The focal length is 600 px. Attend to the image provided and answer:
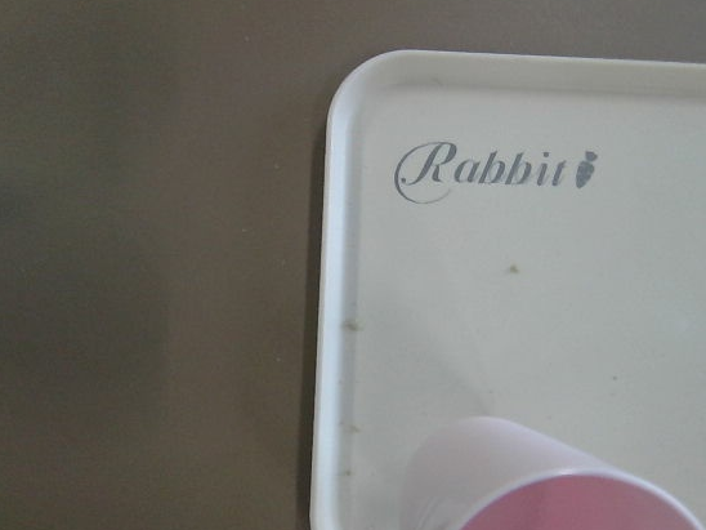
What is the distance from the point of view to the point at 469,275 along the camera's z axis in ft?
0.82

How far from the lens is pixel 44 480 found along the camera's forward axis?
0.24 meters

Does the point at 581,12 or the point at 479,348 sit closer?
the point at 479,348

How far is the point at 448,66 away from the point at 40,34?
0.582 ft

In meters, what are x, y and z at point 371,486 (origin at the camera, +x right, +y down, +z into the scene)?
(0.007, 0.088, 0.237)

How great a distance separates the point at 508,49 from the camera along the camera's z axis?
26.6cm

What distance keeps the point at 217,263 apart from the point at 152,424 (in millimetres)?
69

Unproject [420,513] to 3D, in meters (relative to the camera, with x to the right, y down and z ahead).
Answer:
(0.024, 0.087, 0.209)

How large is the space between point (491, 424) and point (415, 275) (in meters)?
0.07

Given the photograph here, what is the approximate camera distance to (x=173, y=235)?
25.1cm

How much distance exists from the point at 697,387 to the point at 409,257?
13.1cm

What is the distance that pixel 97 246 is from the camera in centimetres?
25.0

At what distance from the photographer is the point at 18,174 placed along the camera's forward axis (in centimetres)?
25.4

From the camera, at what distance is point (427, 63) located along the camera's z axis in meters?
0.26

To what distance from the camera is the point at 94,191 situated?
25.4 cm

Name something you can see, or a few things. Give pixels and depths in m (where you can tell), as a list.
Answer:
- beige tray (534, 283): 0.250 m
- pale pink cup (559, 515)

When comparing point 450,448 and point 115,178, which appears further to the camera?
point 115,178
